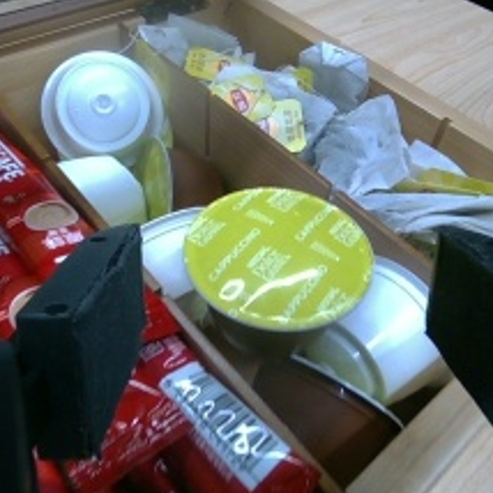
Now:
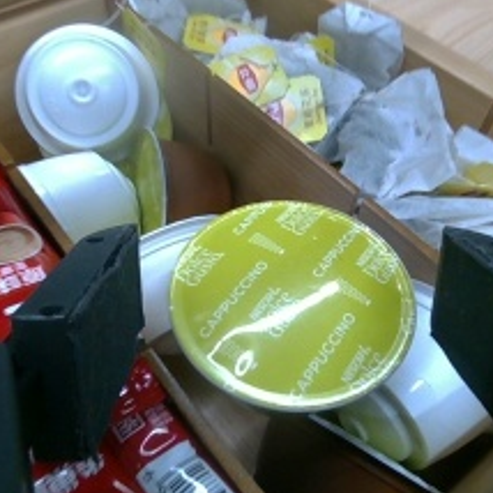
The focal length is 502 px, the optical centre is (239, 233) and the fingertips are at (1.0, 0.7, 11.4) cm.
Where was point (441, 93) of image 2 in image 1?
[398, 114]
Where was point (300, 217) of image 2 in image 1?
[285, 199]
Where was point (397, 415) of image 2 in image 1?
[361, 358]
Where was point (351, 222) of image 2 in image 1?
[325, 203]
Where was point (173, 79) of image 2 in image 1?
[177, 99]
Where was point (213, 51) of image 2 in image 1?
[210, 78]
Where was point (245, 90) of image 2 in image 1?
[238, 110]
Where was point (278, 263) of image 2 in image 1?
[269, 230]
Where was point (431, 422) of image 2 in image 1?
[388, 363]
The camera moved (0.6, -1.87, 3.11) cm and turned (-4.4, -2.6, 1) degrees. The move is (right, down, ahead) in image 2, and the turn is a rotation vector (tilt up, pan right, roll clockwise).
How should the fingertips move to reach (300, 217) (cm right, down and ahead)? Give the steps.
Match in image 1: (285, 199)
Lens distortion: small
With the camera's turn undone = (285, 199) rotated by (4.4, 2.6, -1) degrees = (308, 159)
Disparity in y = 159 − 217 = -58 px
Pixels from centre = 159 − 233 = -74 px
Depth = (focal length × move down − pixels from centre × move ahead) ÷ disparity = (502 × (-1.87) − (-74) × 3.11) ÷ (-58) = (-938.74 − (-230.14)) ÷ (-58) = -708.6 ÷ (-58) = 12.2 cm
Right of the camera = (x − centre x) × depth ÷ focal length = (300 − 239) × 12.2 ÷ 502 = 1.5 cm
Down from the camera = (y − centre y) × depth ÷ focal length = (217 − 233) × 12.2 ÷ 502 = -0.4 cm
From the fingertips = (right, down, depth) − fingertips = (1.5, -0.4, 12.2) − (1.0, 0.7, 11.4) = (0.5, -1.1, 0.8) cm
Would closing now pinch that exact spot? maybe
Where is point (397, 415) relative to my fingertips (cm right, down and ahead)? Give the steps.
Match in image 1: (361, 358)
Lens distortion: small
With the camera's turn undone = (361, 358) rotated by (4.4, 2.6, -1) degrees = (385, 317)
Disparity in y = 317 − 415 = -98 px
Pixels from centre = 317 − 233 = 84 px
Depth = (focal length × move down − pixels from centre × move ahead) ÷ disparity = (502 × (-1.87) − 84 × 3.11) ÷ (-98) = (-938.74 − 261.24) ÷ (-98) = -1199.98 ÷ (-98) = 12.2 cm
Right of the camera = (x − centre x) × depth ÷ focal length = (397 − 239) × 12.2 ÷ 502 = 3.8 cm
Down from the camera = (y − centre y) × depth ÷ focal length = (415 − 233) × 12.2 ÷ 502 = 4.4 cm
From the fingertips = (right, down, depth) − fingertips = (3.8, 4.4, 12.2) − (1.0, 0.7, 11.4) = (2.8, 3.7, 0.8) cm
Would closing now pinch that exact spot? no
